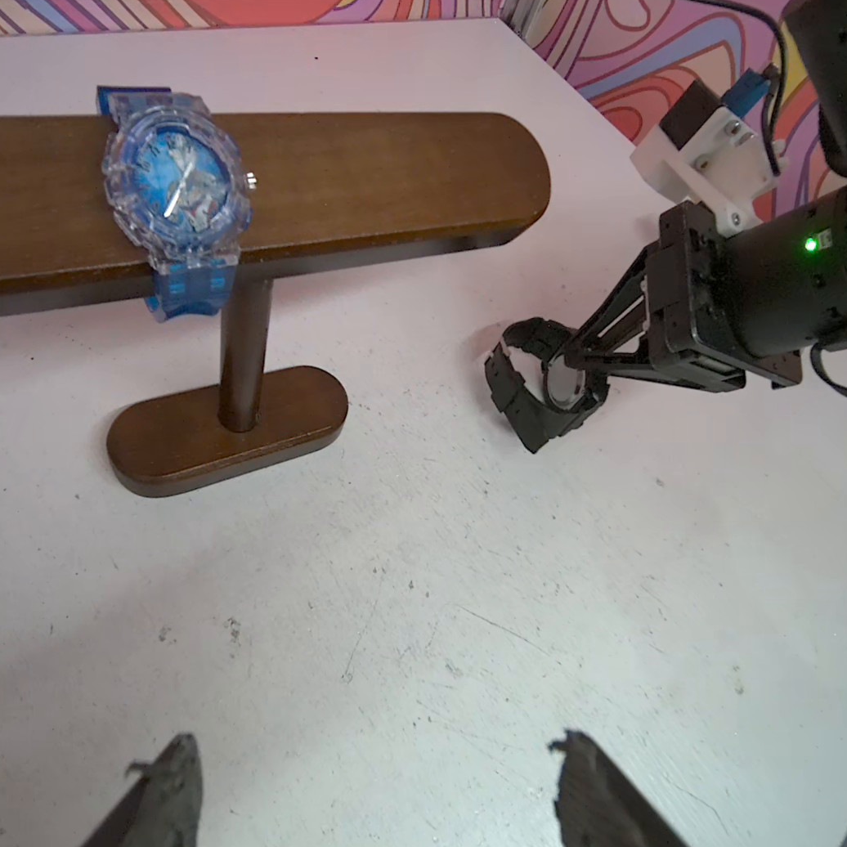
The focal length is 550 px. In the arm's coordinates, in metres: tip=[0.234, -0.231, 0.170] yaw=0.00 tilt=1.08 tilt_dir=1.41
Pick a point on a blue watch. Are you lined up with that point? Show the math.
Blue watch: at (179, 187)
Going straight down, the gripper lands at: (264, 812)
Offset right in the image ≈ -0.057 m
Offset up in the image ≈ 0.128 m
Image right, in the arm's axes = (cos(yaw), sin(yaw)) = (cos(0.00), sin(0.00)) = (1.000, 0.000)
Image up, in the arm's axes = (-sin(yaw), cos(yaw)) = (0.000, 1.000)
Move = offset right * image right + offset up * image up = -0.057 * (1.000, 0.000) + 0.128 * (0.000, 1.000) = (-0.057, 0.128) m
Goal = tip + move = (0.234, -0.231) + (-0.057, 0.128) = (0.177, -0.103) m
Distance to move = sqrt((-0.057)^2 + 0.128^2) = 0.140 m
Lined up (within 0.02 m)? 0.140 >= 0.02, so no
